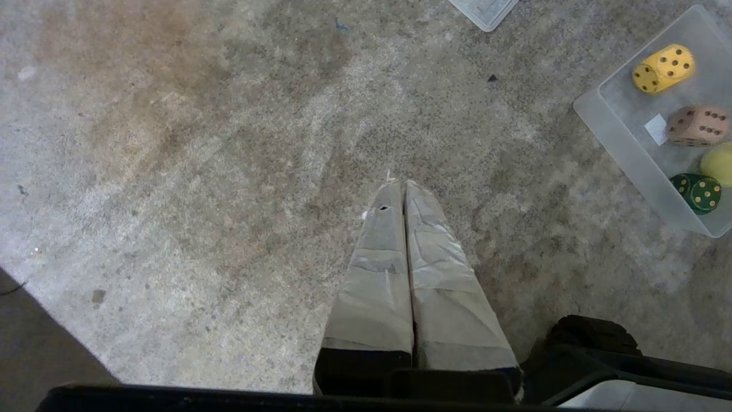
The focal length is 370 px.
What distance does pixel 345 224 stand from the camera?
0.564 m

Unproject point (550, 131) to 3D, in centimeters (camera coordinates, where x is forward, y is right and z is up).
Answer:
(56.7, 28.4, 12.6)

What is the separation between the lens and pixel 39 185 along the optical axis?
1.806 feet

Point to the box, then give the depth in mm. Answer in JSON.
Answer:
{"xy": [617, 132], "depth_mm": 508}

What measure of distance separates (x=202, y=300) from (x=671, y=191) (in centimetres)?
69.0

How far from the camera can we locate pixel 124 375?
563 millimetres

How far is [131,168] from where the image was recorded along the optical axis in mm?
553

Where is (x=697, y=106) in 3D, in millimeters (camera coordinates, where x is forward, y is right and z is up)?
(525, 475, 153)

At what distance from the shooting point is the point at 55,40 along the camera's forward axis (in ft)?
1.783

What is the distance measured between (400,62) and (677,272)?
548mm

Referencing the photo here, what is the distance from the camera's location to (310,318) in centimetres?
56.8

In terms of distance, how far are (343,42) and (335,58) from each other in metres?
0.028

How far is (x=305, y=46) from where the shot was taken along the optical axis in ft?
1.813

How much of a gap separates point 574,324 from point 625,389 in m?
0.210

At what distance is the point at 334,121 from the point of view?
0.558m
